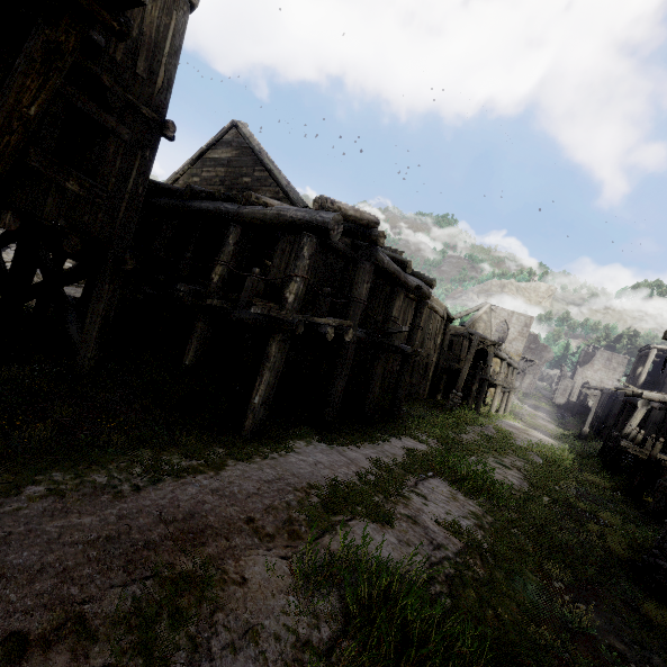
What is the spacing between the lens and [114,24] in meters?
4.21

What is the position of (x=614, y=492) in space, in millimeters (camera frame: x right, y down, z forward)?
(11277, 6348, 14648)

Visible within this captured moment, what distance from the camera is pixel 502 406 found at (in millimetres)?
33835

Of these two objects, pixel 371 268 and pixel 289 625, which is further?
pixel 371 268

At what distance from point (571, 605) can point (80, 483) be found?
21.8 ft

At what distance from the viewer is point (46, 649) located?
243 centimetres

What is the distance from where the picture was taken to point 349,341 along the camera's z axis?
9.13m

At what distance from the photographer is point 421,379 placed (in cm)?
2112

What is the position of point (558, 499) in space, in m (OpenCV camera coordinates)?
(6.11, 4.52, 9.91)

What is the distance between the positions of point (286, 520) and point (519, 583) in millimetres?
3478

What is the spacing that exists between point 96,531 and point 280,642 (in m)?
2.05

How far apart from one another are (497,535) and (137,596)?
222 inches

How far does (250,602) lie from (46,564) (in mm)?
1754

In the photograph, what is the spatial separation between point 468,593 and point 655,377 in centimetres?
4491

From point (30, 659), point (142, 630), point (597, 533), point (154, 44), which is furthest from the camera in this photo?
point (597, 533)

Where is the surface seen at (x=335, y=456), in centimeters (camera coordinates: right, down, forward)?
(4, 242, 713)

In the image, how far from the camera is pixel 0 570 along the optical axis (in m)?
2.82

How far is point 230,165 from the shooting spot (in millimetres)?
12958

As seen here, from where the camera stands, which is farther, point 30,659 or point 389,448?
point 389,448

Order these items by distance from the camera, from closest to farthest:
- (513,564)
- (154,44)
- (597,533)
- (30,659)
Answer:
1. (30,659)
2. (513,564)
3. (154,44)
4. (597,533)

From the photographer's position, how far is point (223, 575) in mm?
3497

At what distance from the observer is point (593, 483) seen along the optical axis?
47.5 ft

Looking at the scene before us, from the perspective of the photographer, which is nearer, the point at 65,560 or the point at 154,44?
the point at 65,560
